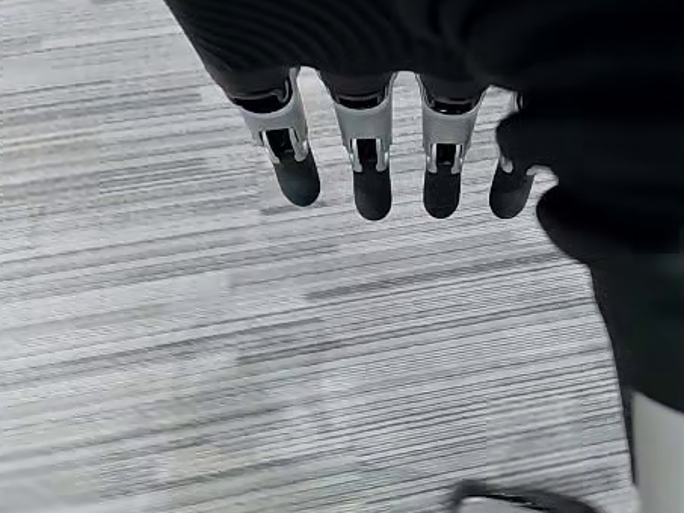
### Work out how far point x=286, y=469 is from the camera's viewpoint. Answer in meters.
It's roughly 0.513 meters from the lens.

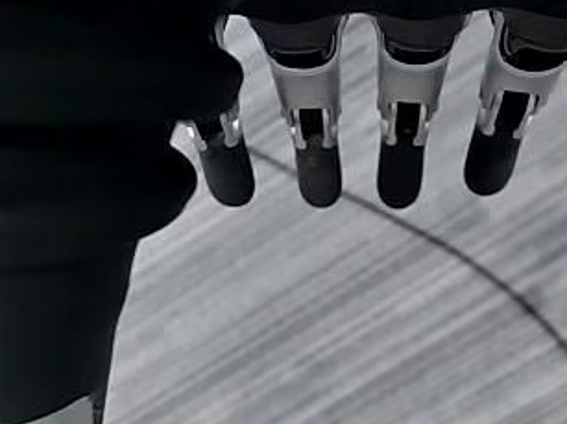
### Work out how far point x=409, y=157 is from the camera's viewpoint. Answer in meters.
It's roughly 0.175 meters from the lens.

